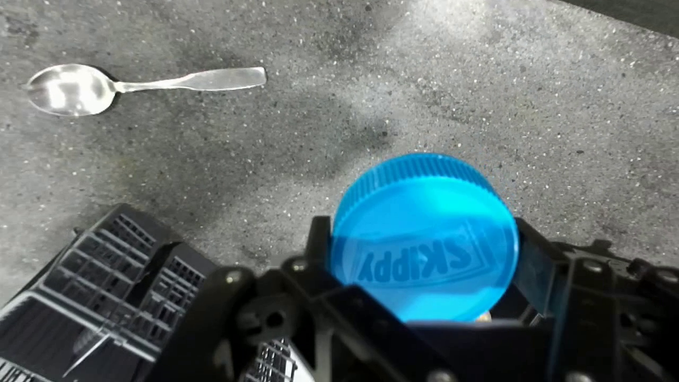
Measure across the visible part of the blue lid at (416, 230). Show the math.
True span ≈ 7.0 cm
Edges: (348, 188), (507, 287)
Span in pixels = sqrt((507 - 348)^2 + (287 - 188)^2) = 187 px
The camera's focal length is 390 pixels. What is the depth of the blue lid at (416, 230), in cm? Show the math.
Distance = focal length * true span / span in pixels = 390 * 7.0 / 187 = 14.6 cm
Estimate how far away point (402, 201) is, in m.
0.136
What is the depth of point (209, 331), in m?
0.090
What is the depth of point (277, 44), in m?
0.285
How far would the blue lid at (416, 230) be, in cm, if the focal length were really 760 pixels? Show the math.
Distance = focal length * true span / span in pixels = 760 * 7.0 / 187 = 28.4 cm
